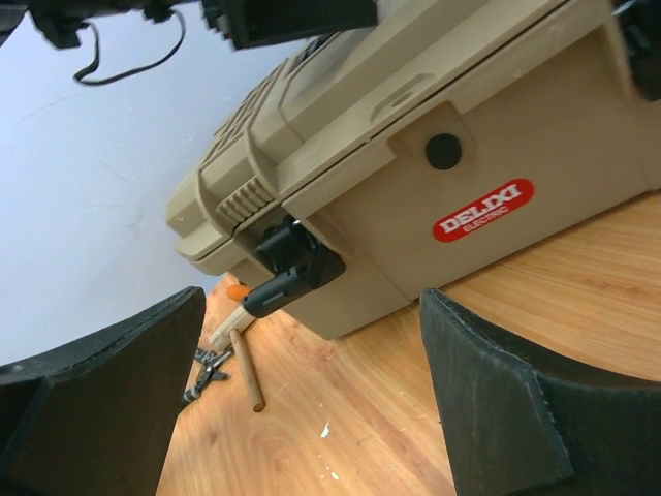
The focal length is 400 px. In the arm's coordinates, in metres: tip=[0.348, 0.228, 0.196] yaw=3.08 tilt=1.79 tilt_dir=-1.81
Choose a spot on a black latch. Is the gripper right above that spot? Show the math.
Black latch: pixel (304, 266)
Going straight down, the gripper lands at: (511, 489)
Gap right in the picture ≈ -0.046 m
Gap up in the picture ≈ 0.104 m
Picture right, in the arm's axes = (cos(yaw), sin(yaw)) = (cos(3.08), sin(3.08)) = (-0.998, 0.062)
Picture up, in the arm's axes = (-sin(yaw), cos(yaw)) = (-0.062, -0.998)
Move = gap right * picture right + gap up * picture up = -0.046 * (-0.998, 0.062) + 0.104 * (-0.062, -0.998) = (0.039, -0.107) m
Target = tip + move = (0.348, 0.228) + (0.039, -0.107) = (0.387, 0.121) m
Length of the move = sqrt(0.039^2 + (-0.107)^2) = 0.114 m
Lined up (within 0.02 m)? 0.114 >= 0.02, so no
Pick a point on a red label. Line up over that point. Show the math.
Red label: pixel (514, 193)
Going straight down, the gripper lands at: (511, 489)
Gap right in the picture ≈ 0.094 m
Gap up in the picture ≈ 0.148 m
Picture right, in the arm's axes = (cos(yaw), sin(yaw)) = (cos(3.08), sin(3.08)) = (-0.998, 0.062)
Picture up, in the arm's axes = (-sin(yaw), cos(yaw)) = (-0.062, -0.998)
Move = gap right * picture right + gap up * picture up = 0.094 * (-0.998, 0.062) + 0.148 * (-0.062, -0.998) = (-0.103, -0.142) m
Target = tip + move = (0.348, 0.228) + (-0.103, -0.142) = (0.245, 0.086) m
Length of the move = sqrt((-0.103)^2 + (-0.142)^2) = 0.175 m
Lined up before moving (within 0.02 m)? 0.175 >= 0.02, so no
